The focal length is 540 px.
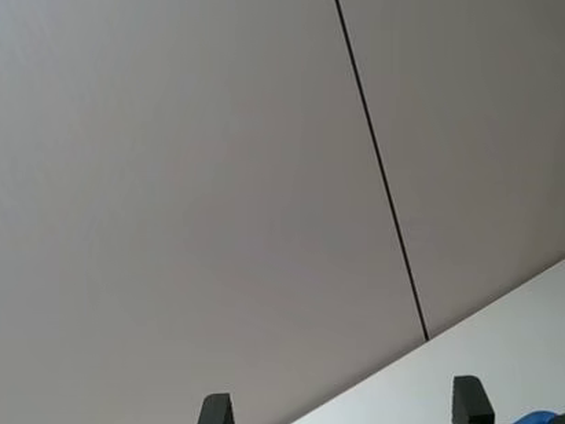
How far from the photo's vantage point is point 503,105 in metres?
0.589

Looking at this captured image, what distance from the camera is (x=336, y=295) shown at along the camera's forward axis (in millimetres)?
545

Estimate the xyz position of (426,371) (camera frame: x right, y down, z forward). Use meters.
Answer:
(0.148, 0.162, 0.541)

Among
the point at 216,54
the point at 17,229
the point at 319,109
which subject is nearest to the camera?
the point at 17,229

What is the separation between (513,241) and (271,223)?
12.21 inches

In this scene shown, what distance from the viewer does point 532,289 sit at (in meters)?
0.616

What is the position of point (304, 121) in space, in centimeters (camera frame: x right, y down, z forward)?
(2.1, -8.4, 50.6)

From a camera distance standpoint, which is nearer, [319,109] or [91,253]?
[91,253]

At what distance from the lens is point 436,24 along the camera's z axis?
1.776 feet

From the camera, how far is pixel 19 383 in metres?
0.447

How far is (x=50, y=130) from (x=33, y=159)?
25mm

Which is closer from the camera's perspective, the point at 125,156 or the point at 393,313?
the point at 125,156

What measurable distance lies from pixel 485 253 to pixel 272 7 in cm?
36.0

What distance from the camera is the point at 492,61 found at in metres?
0.573

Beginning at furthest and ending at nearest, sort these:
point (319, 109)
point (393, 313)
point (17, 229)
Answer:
point (393, 313)
point (319, 109)
point (17, 229)

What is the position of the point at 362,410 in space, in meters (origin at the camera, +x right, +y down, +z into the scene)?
(0.077, 0.192, 0.516)

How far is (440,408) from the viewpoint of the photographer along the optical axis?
48.4cm

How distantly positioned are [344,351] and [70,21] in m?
0.391

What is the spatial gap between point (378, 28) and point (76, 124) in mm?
288

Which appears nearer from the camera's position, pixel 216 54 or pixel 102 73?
pixel 102 73

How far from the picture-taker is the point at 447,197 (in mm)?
580

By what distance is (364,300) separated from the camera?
1.836ft

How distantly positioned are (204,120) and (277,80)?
7.6 centimetres
